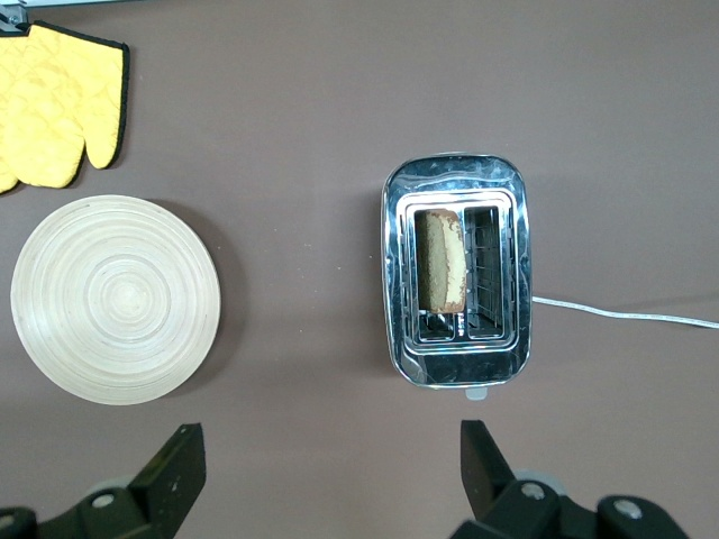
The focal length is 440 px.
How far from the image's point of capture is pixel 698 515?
0.638 m

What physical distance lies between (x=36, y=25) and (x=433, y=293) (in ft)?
2.226

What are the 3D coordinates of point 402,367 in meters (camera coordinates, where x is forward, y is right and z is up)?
(0.465, 0.043, -0.103)

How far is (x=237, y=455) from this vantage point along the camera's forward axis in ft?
2.166

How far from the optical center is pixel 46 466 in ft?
2.214

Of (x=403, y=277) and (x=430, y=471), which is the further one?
(x=430, y=471)

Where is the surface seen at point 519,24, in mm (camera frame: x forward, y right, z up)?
(612, 224, 352)

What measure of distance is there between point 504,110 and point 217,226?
1.481 ft

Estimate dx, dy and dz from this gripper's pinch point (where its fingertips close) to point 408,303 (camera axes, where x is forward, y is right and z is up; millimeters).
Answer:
(298, 60, 25)

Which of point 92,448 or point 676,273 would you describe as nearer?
point 676,273

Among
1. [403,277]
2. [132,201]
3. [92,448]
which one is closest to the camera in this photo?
[403,277]

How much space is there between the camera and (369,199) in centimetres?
63.2

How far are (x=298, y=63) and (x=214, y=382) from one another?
49.0cm

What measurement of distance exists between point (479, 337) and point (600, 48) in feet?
1.521

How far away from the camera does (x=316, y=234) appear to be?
0.639 metres

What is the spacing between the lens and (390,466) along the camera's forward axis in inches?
25.62

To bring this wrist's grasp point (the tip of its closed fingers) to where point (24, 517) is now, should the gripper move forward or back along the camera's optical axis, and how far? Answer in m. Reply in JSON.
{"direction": "back", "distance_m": 0.066}

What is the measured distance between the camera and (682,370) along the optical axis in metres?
0.629

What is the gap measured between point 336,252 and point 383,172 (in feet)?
0.441

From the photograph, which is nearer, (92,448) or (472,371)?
(472,371)

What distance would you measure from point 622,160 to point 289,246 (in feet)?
1.629

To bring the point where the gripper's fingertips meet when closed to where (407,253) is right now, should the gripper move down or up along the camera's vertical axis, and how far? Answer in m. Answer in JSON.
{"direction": "up", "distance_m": 0.079}

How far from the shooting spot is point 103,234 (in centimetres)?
63.1

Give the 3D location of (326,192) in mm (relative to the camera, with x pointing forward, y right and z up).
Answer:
(635, -52, 115)

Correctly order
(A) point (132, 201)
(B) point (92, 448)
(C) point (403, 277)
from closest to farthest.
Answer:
(C) point (403, 277), (A) point (132, 201), (B) point (92, 448)

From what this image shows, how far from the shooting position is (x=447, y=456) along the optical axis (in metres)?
0.647

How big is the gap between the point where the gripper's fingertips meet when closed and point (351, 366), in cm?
48.9
